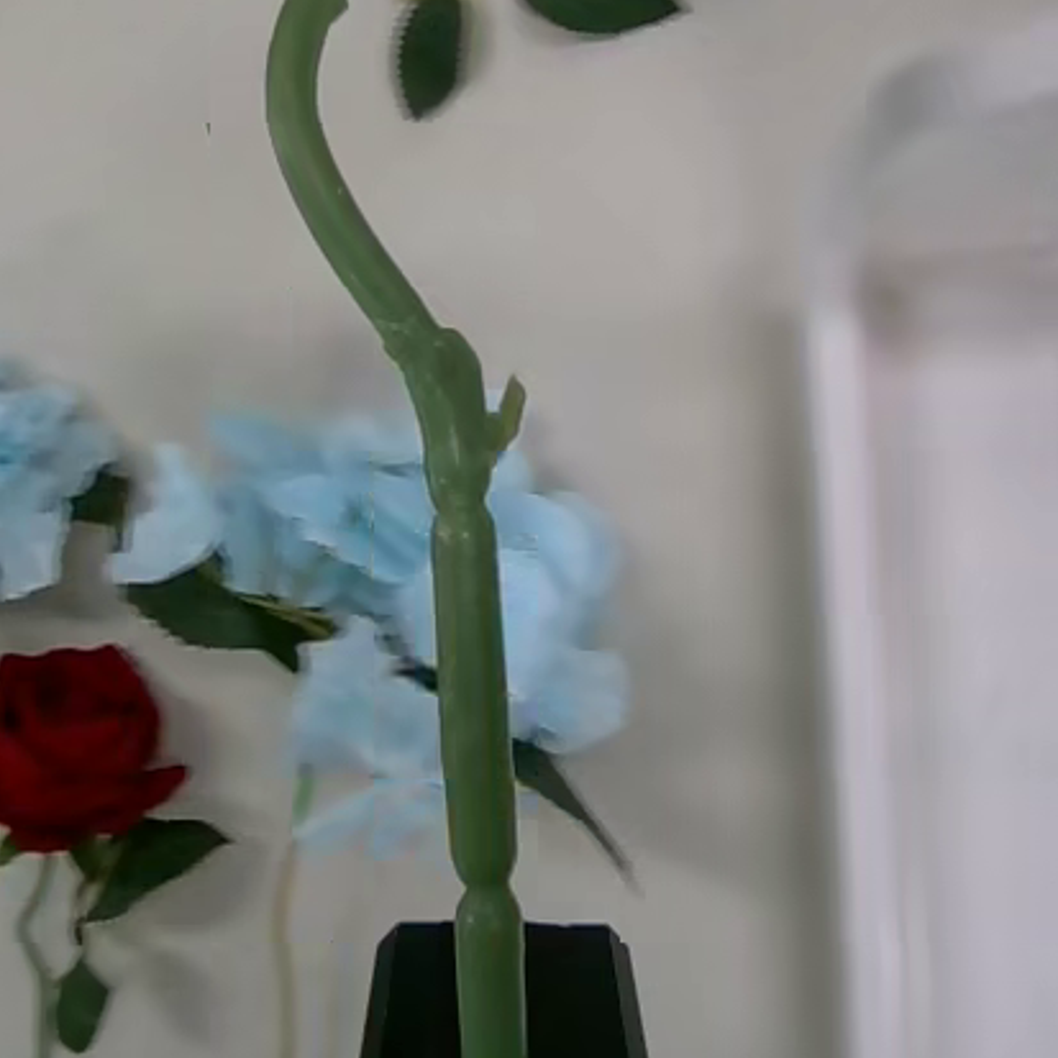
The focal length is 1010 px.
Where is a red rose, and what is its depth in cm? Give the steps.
Pixel: (55, 749)
Endpoints: (53, 652), (72, 843)
Apparent size = √((72 − 53)² + (843 − 652)²) = 192 px
Real size ≈ 7.5 cm
Distance = focal length × real size ÷ apparent size = 1010 × 7.5 ÷ 192 = 39.5 cm
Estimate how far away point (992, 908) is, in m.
0.30
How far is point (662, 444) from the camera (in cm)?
33.8
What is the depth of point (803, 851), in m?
0.33
